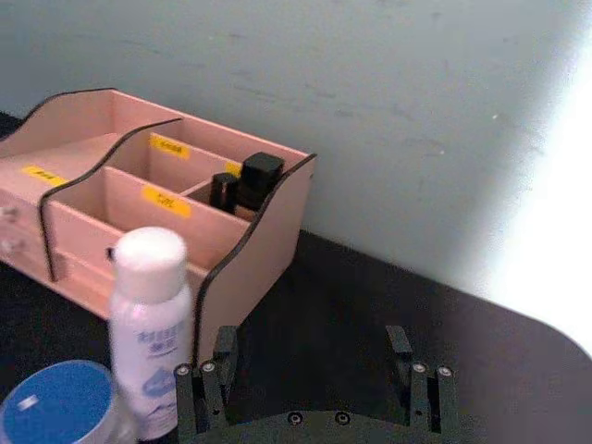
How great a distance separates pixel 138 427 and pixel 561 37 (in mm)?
467

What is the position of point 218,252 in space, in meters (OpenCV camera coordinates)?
(-0.065, 0.027, 0.318)

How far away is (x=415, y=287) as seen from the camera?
0.44 metres

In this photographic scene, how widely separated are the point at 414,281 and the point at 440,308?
1.84 inches

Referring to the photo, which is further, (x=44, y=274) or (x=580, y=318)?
(x=580, y=318)

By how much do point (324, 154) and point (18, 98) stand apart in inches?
22.92

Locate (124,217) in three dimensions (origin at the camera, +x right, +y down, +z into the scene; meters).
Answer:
(-0.164, -0.004, 0.351)

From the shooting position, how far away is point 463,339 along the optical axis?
37.6cm

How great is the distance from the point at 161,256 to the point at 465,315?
358mm

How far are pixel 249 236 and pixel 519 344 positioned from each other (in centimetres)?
31.6

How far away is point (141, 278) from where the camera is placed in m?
0.18

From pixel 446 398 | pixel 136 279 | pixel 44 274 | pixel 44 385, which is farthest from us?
pixel 44 274

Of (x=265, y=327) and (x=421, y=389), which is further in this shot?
(x=265, y=327)

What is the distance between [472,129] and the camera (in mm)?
391

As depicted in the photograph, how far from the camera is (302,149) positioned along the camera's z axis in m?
0.48

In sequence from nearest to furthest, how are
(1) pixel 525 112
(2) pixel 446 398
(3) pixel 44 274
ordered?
(2) pixel 446 398 < (3) pixel 44 274 < (1) pixel 525 112

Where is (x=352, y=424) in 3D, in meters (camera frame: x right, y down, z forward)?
(0.017, 0.058, 0.103)

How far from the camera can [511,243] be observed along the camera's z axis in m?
0.42

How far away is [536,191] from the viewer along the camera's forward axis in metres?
0.39

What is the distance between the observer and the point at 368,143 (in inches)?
17.31

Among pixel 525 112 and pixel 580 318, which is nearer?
pixel 525 112

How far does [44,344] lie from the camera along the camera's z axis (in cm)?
28.4

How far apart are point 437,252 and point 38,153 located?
0.47 m
